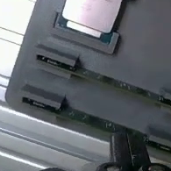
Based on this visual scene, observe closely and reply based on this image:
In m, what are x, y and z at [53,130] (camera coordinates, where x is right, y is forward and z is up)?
(-0.028, 0.312, -0.039)

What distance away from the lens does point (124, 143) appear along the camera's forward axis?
14.4 cm

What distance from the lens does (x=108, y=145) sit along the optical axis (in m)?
0.311

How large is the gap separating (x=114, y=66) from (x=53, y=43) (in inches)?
2.19

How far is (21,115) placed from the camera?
0.312 meters

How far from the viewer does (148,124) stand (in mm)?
299

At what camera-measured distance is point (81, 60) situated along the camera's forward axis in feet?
0.964

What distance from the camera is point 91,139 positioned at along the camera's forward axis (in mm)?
311

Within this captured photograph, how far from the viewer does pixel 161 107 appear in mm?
278

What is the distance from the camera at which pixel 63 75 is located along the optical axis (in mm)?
273

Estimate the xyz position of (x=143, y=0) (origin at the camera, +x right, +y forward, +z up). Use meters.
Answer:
(0.048, 0.282, 0.071)

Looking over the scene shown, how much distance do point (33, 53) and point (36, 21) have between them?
0.111 feet

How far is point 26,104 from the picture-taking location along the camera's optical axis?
0.281 metres

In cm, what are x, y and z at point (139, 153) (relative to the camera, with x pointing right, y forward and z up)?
(2.1, 13.4, -2.6)
